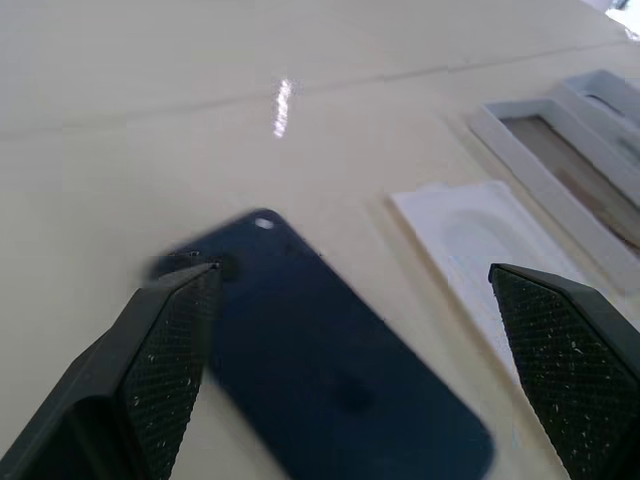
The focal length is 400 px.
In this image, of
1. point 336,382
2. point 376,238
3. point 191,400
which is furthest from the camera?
point 376,238

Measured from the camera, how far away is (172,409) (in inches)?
2.80

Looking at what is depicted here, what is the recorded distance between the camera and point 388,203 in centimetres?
25.5

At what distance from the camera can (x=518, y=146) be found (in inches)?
11.69

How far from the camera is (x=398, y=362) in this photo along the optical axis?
0.18 metres

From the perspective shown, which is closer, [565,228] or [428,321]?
[428,321]

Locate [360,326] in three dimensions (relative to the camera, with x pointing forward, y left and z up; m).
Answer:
(0.187, -0.019, -0.041)

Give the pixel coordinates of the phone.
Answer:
(330,376)

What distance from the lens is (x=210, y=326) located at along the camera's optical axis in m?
0.10

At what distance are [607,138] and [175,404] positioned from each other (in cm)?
44.2

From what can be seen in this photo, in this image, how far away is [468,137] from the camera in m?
0.33

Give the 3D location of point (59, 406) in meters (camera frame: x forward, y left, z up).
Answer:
(0.055, 0.037, -0.024)

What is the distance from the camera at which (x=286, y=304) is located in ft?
0.60

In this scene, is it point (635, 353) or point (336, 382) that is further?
point (336, 382)

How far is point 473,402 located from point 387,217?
0.12m

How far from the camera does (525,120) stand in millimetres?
365

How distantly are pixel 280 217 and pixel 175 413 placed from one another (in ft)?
0.52

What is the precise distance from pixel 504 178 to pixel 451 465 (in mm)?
218
